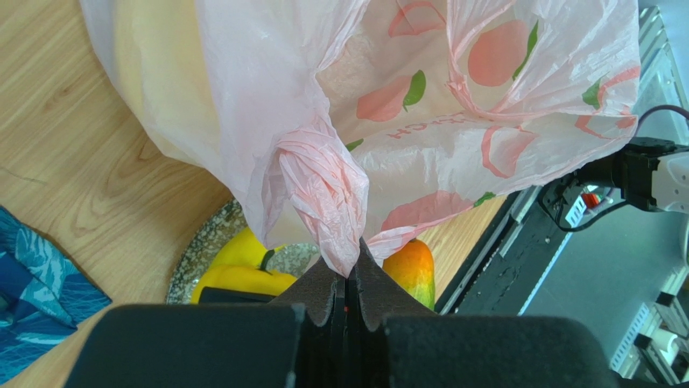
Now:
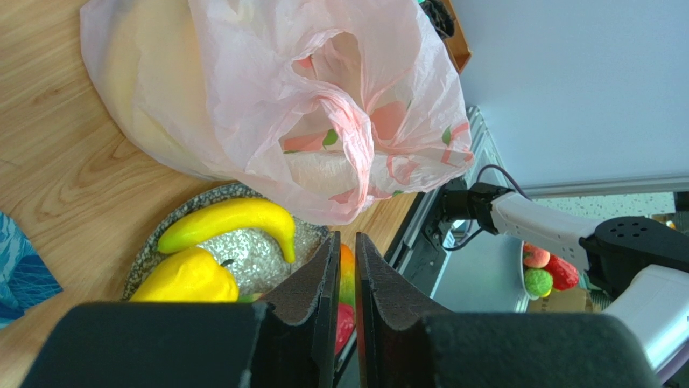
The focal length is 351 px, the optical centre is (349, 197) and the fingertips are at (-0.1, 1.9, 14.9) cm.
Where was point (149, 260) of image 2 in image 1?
[190, 271]
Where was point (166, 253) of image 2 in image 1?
[208, 262]
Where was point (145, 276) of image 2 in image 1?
[188, 287]
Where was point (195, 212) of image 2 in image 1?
[235, 216]
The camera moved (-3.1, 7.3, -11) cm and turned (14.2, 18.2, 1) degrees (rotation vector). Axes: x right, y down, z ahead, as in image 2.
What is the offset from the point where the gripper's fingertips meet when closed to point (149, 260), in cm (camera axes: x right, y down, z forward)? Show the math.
Match in image 1: (190, 271)
Lens distortion: small
Without the rotation = (190, 271) rotated by (-14.2, -18.2, -1) degrees = (-1, 408)
Disparity in x = -1 - 149 = -150 px
Pixels from centre = -1 - 349 = -350 px
Depth = (focal length * move right - pixels from centre * move ahead) / disparity = (351 * (-3.1) - (-350) * (-11)) / (-150) = (-1088.1 - 3850) / (-150) = -4938.1 / (-150) = 32.9 cm
Right of the camera ~ -19.0 cm
Down from the camera ~ 5.9 cm
Offset = (right, down, depth) - fingertips = (-19.0, 5.9, 32.9) - (-0.1, 1.9, 14.9) = (-18.9, 4.0, 18.0) cm
Between the fingers? no
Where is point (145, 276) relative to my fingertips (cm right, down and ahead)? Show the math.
Match in image 1: (188, 287)
Lens distortion: small
Without the rotation = (188, 287) rotated by (-14.2, -18.2, -1) degrees = (-8, 434)
Disparity in y = 434 - 276 = 158 px
Pixels from centre = 434 - 197 = 237 px
Depth = (focal length * move down - pixels from centre * move ahead) / disparity = (351 * 7.3 - 237 * (-11)) / 158 = (2562.3 - (-2607)) / 158 = 5169.3 / 158 = 32.7 cm
Right of the camera ~ -19.3 cm
Down from the camera ~ 7.5 cm
Offset = (right, down, depth) - fingertips = (-19.3, 7.5, 32.7) - (-0.1, 1.9, 14.9) = (-19.2, 5.6, 17.8) cm
Between the fingers? no
